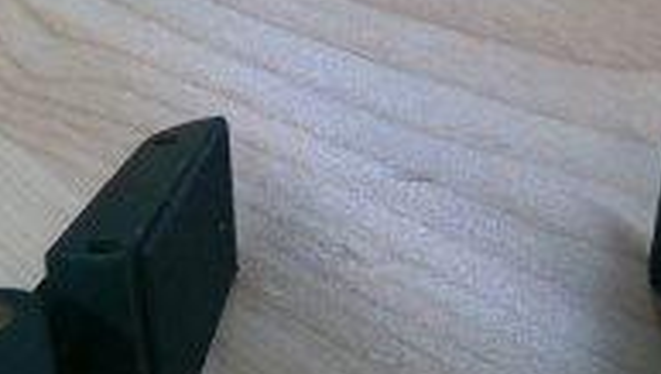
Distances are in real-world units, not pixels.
point [340, 289] → point [577, 224] length: 36 millimetres.
point [501, 334]/point [522, 36] farther from lens: Point [522, 36].
measured depth of point [405, 108]: 118 millimetres.
point [577, 224] observed depth: 108 millimetres.
lens-to-point [508, 56] distance: 121 millimetres.
